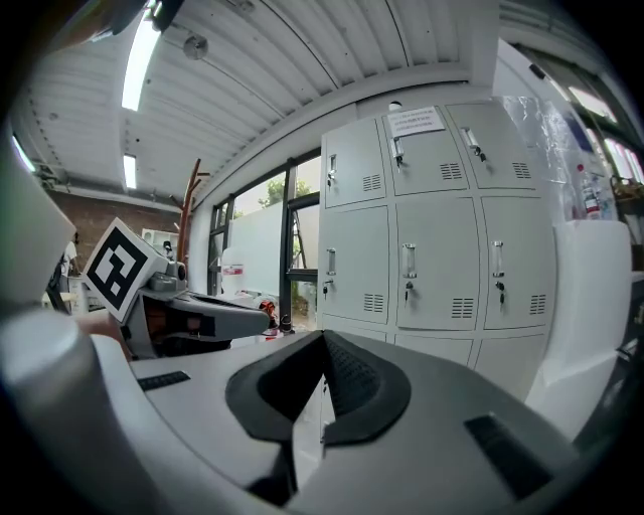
Query: the depth at the point at 289,325 (mm)? No need to be exact.
Result: About 1608 mm
Query: the depth at the locker doors seen at 438,267 (mm)? No need to be exact.
Result: About 406 mm
Query: the depth at the point at 330,128 (mm)? No need to be exact.
Result: About 1375 mm
Query: the depth at the point at 380,260 (mm)? No need to be exact.
Result: About 506 mm
Query: the depth at the point at 226,171 (mm)? No need to be exact.
Result: About 2139 mm
Query: the depth at the point at 252,138 (mm)? No need to be exact.
Result: About 1722 mm
